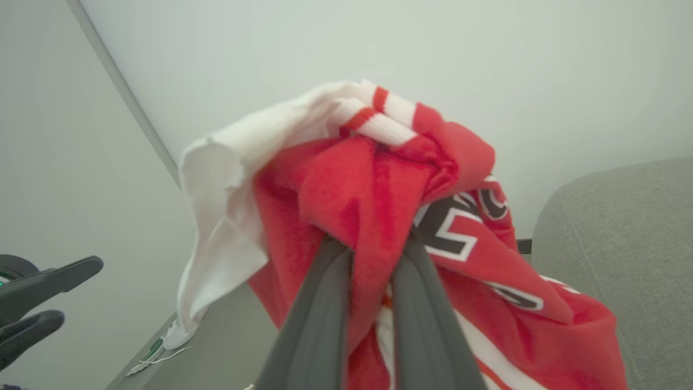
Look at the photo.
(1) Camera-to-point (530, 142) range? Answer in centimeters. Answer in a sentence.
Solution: I'd say 59.1 cm.
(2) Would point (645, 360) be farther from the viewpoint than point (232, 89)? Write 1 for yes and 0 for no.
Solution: 0
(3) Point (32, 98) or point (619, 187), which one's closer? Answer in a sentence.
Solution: Point (619, 187) is closer.
